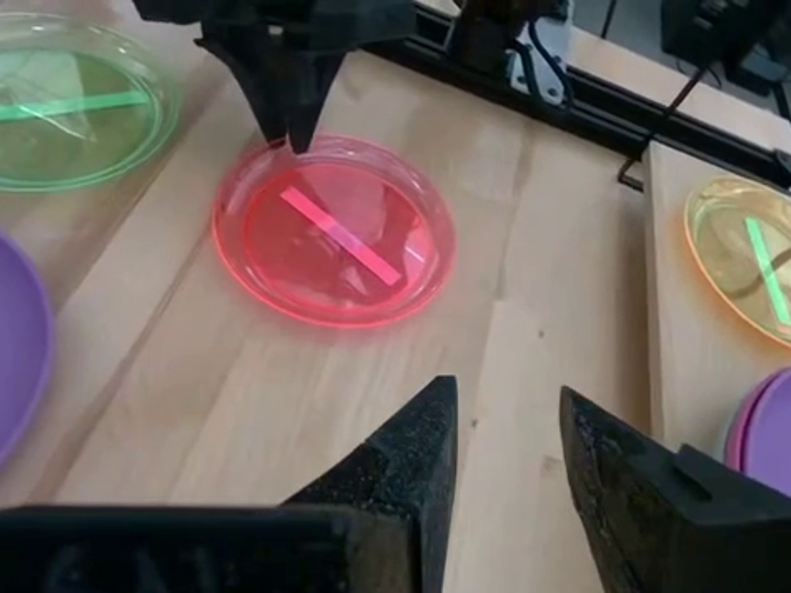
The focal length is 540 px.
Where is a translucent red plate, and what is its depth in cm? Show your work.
Location: (333, 224)
Opposite edges: (215, 232), (453, 232)
Span in the image = 453 - 215 = 238 px
Actual span ~ 15.7 cm
Depth = focal length * actual span / span in the image = 540 * 15.7 / 238 = 35.6 cm
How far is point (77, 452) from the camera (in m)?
0.25
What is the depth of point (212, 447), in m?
0.27
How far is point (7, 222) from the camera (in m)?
0.30
